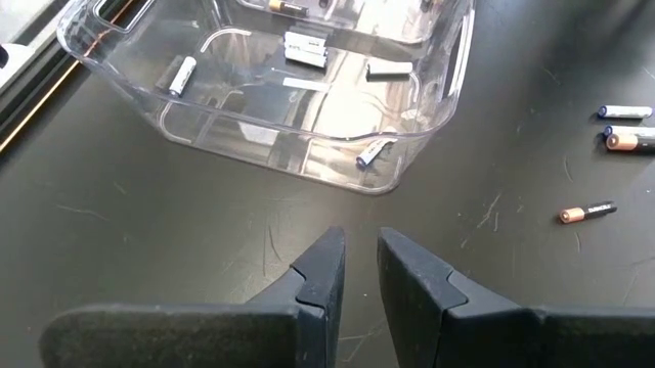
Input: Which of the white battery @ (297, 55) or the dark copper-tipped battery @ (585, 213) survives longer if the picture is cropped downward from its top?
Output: the dark copper-tipped battery
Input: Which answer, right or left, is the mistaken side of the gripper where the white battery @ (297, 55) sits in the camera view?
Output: right
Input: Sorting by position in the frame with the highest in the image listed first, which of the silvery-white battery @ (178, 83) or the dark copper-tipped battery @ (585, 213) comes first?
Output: the silvery-white battery
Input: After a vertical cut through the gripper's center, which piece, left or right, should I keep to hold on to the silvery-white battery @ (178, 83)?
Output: left
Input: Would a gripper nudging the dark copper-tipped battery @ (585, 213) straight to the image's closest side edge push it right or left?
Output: right
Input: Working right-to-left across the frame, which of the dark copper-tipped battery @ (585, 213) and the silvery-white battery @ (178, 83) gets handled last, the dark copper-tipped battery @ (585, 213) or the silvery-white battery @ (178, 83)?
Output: the silvery-white battery
